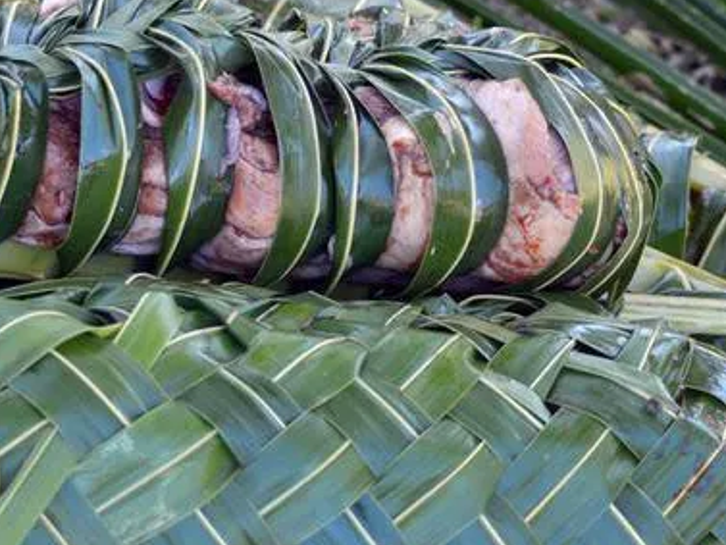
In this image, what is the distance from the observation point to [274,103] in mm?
1054

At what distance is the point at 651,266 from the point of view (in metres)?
1.35

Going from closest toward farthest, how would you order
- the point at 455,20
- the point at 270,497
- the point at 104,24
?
the point at 270,497 → the point at 104,24 → the point at 455,20

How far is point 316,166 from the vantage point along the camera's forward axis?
3.46 feet

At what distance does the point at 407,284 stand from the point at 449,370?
0.15 metres

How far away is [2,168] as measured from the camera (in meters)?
0.98

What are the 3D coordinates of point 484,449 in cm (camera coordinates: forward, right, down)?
(97, 7, 10)

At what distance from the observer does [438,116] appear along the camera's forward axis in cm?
109

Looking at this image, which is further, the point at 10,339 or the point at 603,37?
the point at 603,37

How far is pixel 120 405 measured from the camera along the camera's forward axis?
91 cm

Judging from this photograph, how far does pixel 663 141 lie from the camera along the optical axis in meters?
1.41

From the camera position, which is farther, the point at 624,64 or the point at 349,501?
the point at 624,64

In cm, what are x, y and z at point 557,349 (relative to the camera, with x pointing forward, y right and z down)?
(104, 12, 5)

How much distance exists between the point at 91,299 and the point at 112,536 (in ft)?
0.54

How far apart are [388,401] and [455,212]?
18 cm

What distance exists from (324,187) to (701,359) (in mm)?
266

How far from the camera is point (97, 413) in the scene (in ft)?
2.98

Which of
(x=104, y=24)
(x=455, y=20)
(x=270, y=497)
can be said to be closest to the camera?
(x=270, y=497)

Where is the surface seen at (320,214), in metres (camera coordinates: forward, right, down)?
(1.07, -0.03, -0.04)

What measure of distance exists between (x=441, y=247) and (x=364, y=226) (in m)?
0.05

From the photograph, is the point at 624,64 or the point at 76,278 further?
the point at 624,64

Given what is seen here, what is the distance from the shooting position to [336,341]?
3.22ft

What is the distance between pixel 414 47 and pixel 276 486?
1.19ft
